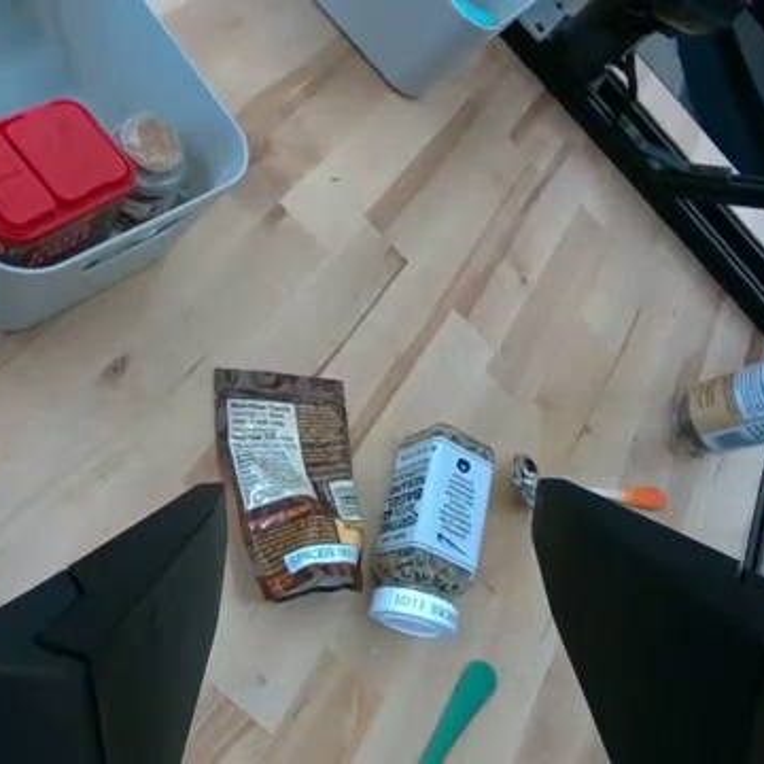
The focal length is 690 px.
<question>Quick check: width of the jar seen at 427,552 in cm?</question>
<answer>5.2</answer>
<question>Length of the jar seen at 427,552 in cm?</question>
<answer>11.0</answer>
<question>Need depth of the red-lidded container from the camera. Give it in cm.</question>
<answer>26.0</answer>
